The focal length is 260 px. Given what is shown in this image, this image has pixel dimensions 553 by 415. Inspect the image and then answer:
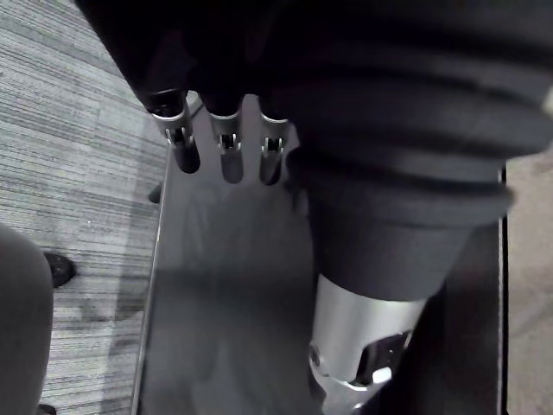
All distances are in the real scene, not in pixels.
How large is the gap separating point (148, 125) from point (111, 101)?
0.083m

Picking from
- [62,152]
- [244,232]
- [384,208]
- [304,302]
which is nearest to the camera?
[384,208]

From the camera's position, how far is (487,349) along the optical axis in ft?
0.228

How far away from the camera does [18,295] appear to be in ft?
0.445

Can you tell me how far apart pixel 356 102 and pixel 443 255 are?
1.64 inches

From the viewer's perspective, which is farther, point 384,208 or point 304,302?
point 304,302

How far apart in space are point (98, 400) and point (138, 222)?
376mm

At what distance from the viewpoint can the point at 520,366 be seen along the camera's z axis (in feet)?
0.213

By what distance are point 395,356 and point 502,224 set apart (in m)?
0.048

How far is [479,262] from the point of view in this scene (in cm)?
7.4

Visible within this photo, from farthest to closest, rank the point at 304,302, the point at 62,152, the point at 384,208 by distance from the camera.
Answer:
1. the point at 62,152
2. the point at 304,302
3. the point at 384,208

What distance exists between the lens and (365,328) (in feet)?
0.230

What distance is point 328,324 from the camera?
74 millimetres

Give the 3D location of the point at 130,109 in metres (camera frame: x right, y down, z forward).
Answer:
(-0.356, -0.248, 0.606)

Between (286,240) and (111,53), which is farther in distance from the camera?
(286,240)

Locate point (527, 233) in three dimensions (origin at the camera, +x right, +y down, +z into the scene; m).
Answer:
(0.064, 0.004, 0.068)

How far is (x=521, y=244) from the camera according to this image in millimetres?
69

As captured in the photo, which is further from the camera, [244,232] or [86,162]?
[86,162]

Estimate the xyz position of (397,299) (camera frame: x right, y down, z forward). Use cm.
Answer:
(2.9, 2.1, 6.7)

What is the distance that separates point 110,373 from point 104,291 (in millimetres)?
174

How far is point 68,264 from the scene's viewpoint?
1.666 ft

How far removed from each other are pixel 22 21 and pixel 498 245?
810 mm

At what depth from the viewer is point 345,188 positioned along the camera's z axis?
0.189 ft
